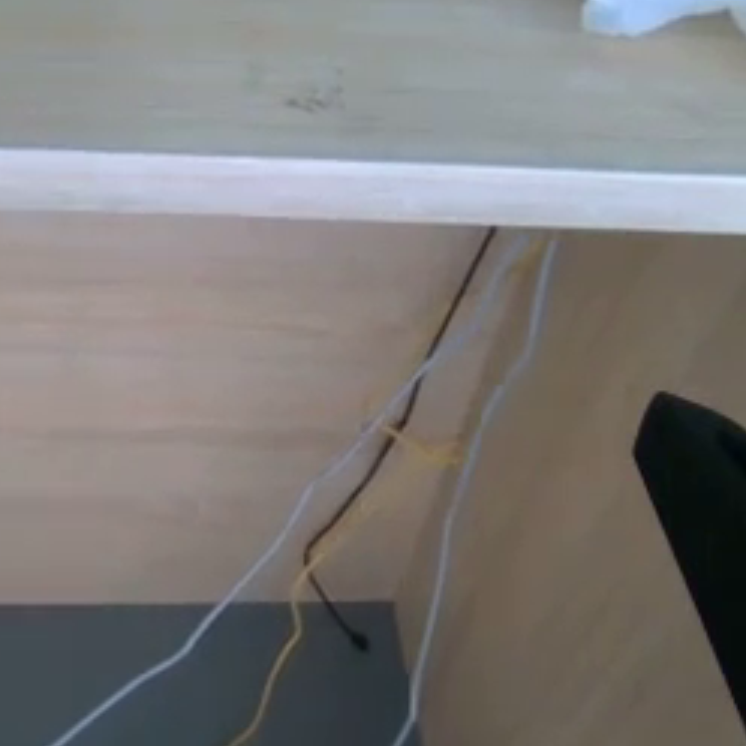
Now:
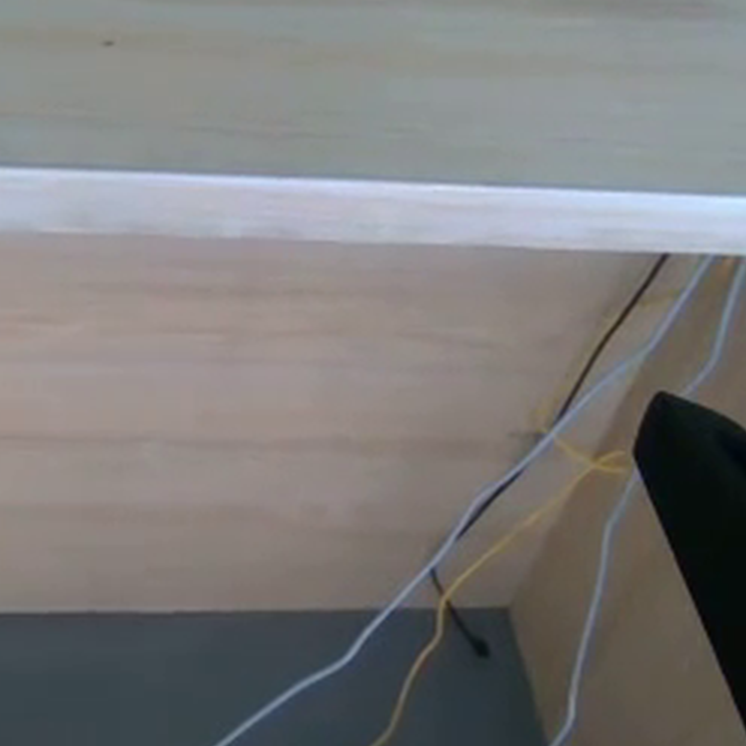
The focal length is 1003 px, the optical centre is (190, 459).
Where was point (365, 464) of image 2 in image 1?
[220, 455]
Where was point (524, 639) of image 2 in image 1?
[403, 633]
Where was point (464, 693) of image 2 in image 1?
[337, 686]
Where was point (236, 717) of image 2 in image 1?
[103, 708]
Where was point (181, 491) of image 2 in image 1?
[38, 481]
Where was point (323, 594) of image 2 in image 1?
[200, 586]
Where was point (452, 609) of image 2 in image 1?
[328, 603]
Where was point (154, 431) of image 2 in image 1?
[0, 421]
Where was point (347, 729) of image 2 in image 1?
[215, 721]
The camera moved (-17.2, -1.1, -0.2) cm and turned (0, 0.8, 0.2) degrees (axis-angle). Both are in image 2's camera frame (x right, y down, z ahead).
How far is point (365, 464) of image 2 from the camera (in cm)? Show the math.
Match in image 1: (220, 455)
Lens distortion: small
Without the rotation = (220, 455) rotated by (0, -0.8, -0.2) degrees = (206, 455)
Parallax in x = 206 - 365 = -159 px
Pixels from centre = 206 - 190 = 16 px
Depth = (focal length · move right - pixels from centre · move ahead) / parallax = (1003 · (-17.2) - 16 · (-0.2)) / (-159) = (-17251.6 - (-3.2)) / (-159) = -17248.4 / (-159) = 108.5 cm
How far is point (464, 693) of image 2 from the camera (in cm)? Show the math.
Match in image 1: (337, 686)
Lens distortion: small
Without the rotation = (337, 686) rotated by (0, -0.8, -0.2) degrees = (324, 685)
Parallax in x = 324 - 464 = -140 px
Pixels from centre = 324 - 190 = 134 px
Depth = (focal length · move right - pixels from centre · move ahead) / parallax = (1003 · (-17.2) - 134 · (-0.2)) / (-140) = (-17251.6 - (-26.8)) / (-140) = -17224.8 / (-140) = 123.0 cm
